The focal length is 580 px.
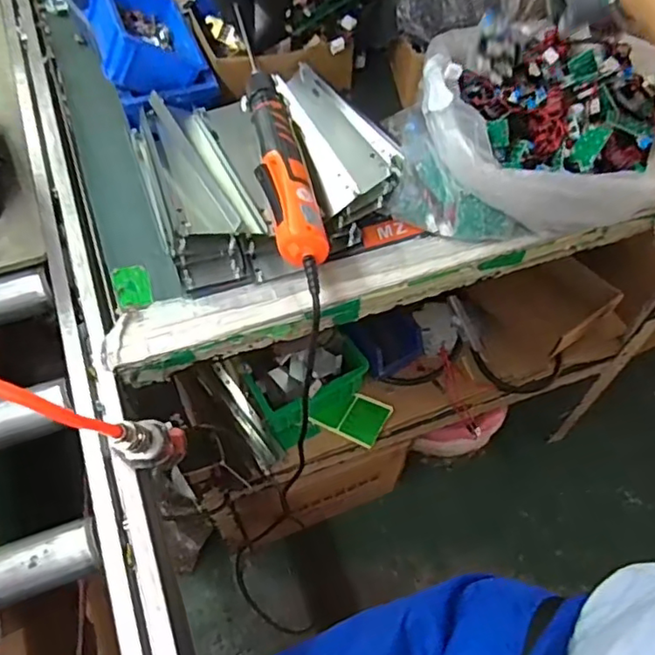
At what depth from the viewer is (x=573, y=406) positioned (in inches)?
46.34

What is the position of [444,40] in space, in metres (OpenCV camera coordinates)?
(0.121, -0.292, 0.635)

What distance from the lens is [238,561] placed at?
3.680ft

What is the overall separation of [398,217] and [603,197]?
0.665 ft

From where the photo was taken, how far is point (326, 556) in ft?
3.694

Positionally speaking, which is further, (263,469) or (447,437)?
(447,437)

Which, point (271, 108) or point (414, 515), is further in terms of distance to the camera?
point (414, 515)

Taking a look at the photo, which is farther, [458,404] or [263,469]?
[458,404]

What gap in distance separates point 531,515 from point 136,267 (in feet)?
3.198

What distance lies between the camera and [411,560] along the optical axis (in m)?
1.134

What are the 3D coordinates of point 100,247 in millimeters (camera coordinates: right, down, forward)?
(-234, -80, 615)

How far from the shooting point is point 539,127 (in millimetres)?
634

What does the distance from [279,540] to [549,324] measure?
663mm

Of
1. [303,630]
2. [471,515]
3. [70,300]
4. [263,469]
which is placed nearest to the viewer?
[70,300]

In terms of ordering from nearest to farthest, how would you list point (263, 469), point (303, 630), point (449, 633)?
point (449, 633) → point (263, 469) → point (303, 630)

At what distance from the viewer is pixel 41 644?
1.010 metres

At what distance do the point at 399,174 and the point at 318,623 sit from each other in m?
0.866

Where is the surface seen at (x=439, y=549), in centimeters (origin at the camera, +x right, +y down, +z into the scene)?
(23.6, 46.8, 117.5)

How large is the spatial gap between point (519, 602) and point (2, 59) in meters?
0.902

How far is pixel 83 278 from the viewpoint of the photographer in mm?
618

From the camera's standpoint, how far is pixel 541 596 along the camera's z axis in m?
0.481

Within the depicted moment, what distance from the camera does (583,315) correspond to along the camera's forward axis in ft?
3.107

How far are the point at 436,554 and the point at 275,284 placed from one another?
0.828 metres
